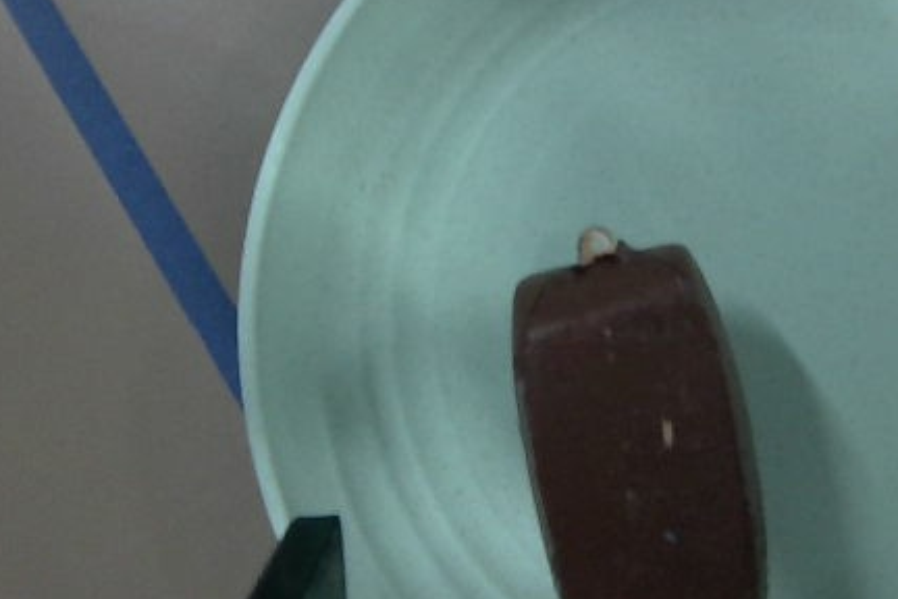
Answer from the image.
Q: How should I move — left/right, up/down — so the gripper aims at the pale green plate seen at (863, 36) (inches)?
A: right by 1.9in / up by 3.3in
Q: how far ahead of the gripper tips is the pale green plate along its axis
[inches]
A: 1.6in
